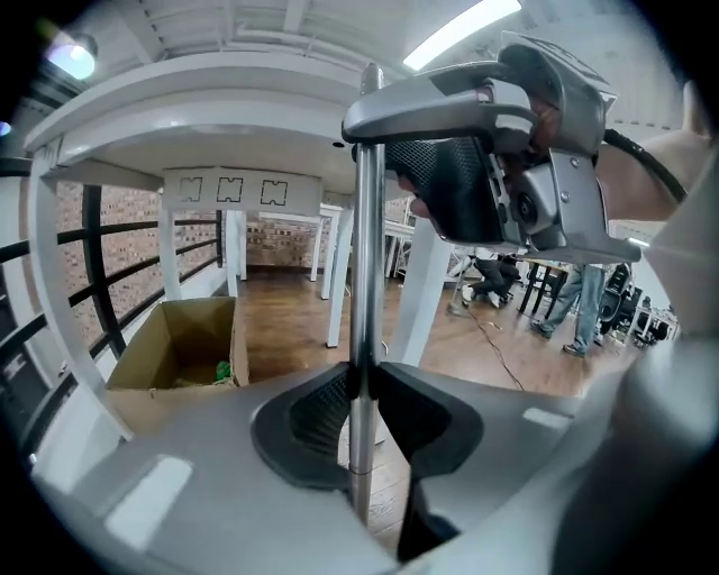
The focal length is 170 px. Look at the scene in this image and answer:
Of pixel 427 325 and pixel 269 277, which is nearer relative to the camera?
pixel 427 325

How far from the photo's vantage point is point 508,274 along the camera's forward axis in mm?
1805

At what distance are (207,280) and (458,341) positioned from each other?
6.345 ft

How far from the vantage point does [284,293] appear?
1.365 m

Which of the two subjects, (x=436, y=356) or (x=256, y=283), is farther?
(x=256, y=283)

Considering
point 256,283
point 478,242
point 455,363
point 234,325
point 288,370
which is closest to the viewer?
point 478,242

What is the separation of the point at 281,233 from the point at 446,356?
189.5cm

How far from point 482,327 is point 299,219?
1.726 m

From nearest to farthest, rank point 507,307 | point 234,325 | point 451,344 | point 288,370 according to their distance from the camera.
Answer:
point 234,325, point 288,370, point 451,344, point 507,307

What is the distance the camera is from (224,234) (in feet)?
4.693

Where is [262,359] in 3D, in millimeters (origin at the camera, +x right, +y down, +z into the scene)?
(-444, 336, 652)

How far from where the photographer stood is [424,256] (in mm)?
262

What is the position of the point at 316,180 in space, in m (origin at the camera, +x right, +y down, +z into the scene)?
(-0.134, -0.302, 0.438)

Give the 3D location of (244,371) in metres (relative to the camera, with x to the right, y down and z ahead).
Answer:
(-0.325, 0.240, 0.382)

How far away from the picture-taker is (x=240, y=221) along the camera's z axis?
1.310m

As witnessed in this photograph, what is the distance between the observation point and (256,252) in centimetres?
167.6

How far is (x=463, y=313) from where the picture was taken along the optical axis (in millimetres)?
1505

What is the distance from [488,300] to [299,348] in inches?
94.87

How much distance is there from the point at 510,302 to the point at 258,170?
327.7cm

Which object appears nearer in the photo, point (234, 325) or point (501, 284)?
point (234, 325)

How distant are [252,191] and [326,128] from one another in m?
0.380

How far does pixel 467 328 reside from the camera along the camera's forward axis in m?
1.241

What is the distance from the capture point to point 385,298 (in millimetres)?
1646
